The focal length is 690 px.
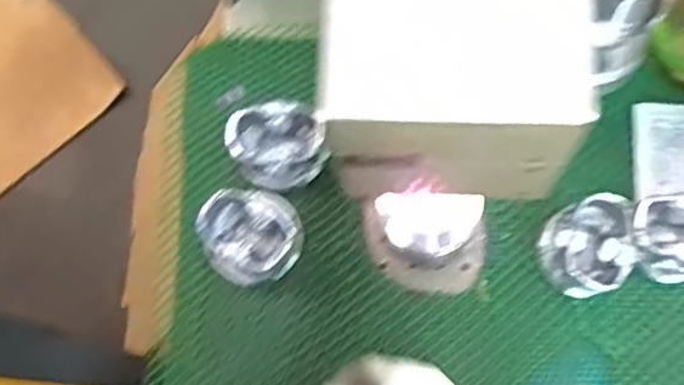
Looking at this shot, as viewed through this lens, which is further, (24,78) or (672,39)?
(24,78)

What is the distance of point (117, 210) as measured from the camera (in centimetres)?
152.3

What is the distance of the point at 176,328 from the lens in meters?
0.630

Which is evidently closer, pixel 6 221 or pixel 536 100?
pixel 536 100

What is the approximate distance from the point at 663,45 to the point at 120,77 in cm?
116.0

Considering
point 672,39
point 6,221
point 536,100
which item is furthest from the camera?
point 6,221

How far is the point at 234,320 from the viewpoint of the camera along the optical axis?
62.7cm

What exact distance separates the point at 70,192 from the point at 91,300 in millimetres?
248

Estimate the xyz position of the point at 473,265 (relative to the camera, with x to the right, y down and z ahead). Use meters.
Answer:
(0.120, 0.067, 0.618)

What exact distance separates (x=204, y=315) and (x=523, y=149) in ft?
1.402

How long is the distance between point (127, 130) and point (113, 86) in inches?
3.76

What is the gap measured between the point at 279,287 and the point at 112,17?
1130 mm

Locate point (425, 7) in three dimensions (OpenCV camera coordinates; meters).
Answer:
(0.031, -0.067, 0.259)

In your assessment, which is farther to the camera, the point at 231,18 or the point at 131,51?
the point at 131,51

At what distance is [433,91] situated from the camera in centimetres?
25.2

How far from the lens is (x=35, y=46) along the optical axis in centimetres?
156.6

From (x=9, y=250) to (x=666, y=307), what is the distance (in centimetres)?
131.3

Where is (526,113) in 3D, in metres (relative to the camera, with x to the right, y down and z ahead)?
(0.066, -0.027, 0.245)

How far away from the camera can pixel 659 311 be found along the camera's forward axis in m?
0.590

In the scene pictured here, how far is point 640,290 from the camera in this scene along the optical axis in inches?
23.43

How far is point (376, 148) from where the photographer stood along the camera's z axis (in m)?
0.274

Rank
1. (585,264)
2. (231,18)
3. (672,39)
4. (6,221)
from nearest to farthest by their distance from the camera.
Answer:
1. (585,264)
2. (672,39)
3. (231,18)
4. (6,221)

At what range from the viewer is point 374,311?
2.011 feet
